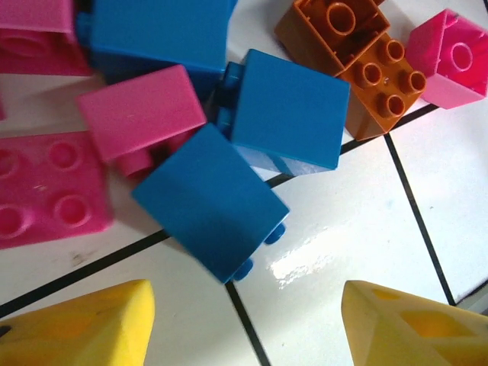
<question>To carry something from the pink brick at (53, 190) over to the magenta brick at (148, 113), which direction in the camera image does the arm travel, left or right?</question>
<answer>Right.</answer>
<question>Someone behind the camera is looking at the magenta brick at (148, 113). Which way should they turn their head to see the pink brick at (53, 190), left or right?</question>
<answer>Left.</answer>
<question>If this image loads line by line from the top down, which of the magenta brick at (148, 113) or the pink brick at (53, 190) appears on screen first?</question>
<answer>The magenta brick.</answer>
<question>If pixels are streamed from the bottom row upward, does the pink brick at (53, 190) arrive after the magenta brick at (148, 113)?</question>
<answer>No.</answer>
